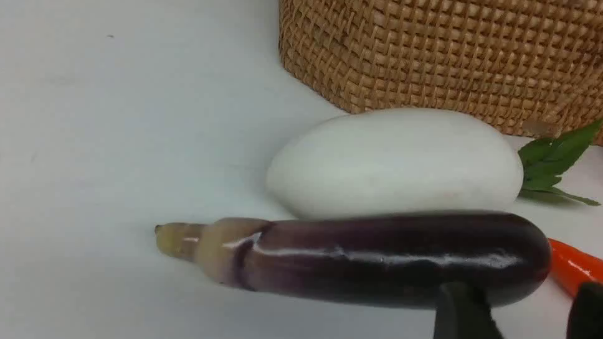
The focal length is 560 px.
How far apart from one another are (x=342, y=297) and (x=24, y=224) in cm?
12.9

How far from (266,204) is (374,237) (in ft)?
0.242

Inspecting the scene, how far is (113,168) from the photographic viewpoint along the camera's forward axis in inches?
10.06

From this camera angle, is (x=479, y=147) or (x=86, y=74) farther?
(x=86, y=74)

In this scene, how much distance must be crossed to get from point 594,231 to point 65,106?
0.280m

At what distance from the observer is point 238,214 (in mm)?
252

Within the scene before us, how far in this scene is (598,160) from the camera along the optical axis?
1.147 feet

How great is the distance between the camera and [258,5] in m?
0.387

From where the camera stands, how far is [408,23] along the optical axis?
0.284 m

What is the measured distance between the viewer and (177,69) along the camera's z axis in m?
0.318

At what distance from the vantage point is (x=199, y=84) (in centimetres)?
31.2

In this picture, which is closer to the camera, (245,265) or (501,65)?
(245,265)

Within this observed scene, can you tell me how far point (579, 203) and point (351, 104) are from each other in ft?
0.458

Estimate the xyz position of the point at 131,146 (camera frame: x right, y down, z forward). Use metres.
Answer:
(-0.081, -0.011, 0.268)

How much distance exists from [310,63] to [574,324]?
0.232m

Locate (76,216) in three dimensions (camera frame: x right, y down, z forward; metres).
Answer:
(-0.092, 0.020, 0.233)

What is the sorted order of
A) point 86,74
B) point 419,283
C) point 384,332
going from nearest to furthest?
1. point 419,283
2. point 384,332
3. point 86,74

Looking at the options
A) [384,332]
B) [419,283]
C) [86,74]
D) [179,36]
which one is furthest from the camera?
[179,36]

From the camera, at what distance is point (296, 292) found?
0.202 metres

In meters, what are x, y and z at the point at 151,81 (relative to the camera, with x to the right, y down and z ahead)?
(-0.080, -0.047, 0.305)

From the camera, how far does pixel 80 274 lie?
0.705 feet

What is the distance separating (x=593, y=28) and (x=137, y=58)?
244mm
